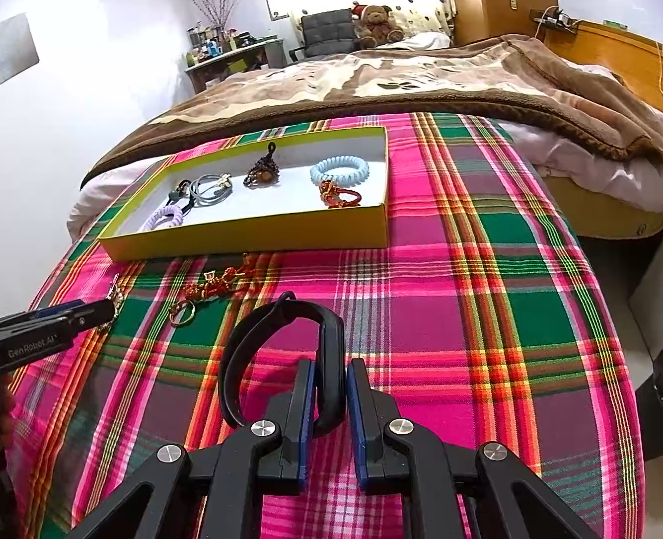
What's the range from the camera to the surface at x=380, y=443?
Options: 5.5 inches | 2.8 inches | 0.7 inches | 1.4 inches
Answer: 2.8 inches
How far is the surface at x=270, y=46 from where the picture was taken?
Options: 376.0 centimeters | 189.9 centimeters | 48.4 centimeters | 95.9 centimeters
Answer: 189.9 centimeters
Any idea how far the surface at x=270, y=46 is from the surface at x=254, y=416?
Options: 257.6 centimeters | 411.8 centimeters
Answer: 257.6 centimeters
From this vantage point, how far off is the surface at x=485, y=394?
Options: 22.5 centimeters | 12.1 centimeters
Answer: 12.1 centimeters
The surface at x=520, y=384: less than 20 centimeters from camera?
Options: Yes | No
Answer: Yes
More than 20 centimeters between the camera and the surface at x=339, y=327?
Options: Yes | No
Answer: No
